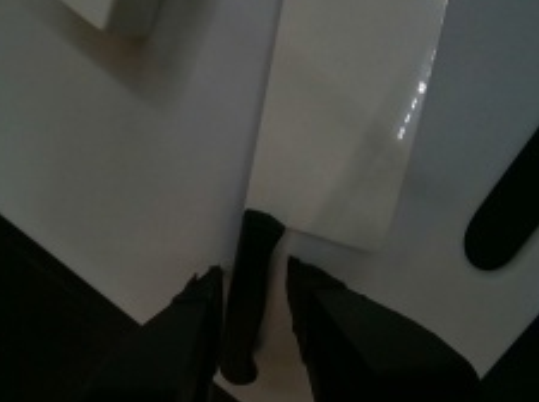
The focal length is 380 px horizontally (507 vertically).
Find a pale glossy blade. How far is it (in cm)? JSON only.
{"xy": [348, 123], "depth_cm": 14.0}
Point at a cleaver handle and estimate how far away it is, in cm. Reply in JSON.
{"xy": [247, 290], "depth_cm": 15.3}
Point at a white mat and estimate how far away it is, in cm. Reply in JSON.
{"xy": [73, 147], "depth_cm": 15.4}
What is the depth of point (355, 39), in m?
0.13
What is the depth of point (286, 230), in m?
0.15
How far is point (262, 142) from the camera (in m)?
0.14
